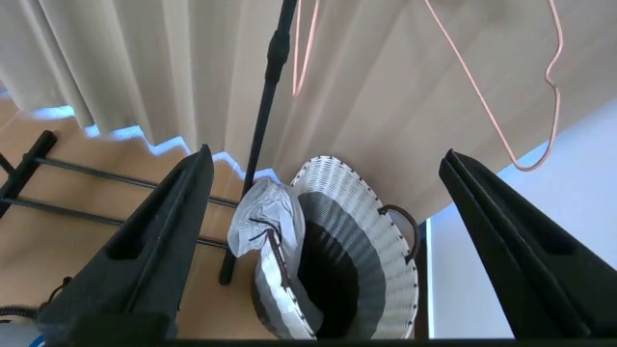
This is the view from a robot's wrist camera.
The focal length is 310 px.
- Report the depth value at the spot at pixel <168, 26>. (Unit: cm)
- Roughly 78.3cm
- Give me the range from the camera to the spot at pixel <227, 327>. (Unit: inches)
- Roughly 37.3in
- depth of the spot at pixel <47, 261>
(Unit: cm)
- Roughly 90.4cm
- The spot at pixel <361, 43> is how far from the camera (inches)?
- Roughly 29.8in
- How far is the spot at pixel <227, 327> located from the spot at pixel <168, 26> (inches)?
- Roughly 33.7in
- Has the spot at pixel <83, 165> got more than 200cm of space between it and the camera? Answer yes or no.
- No
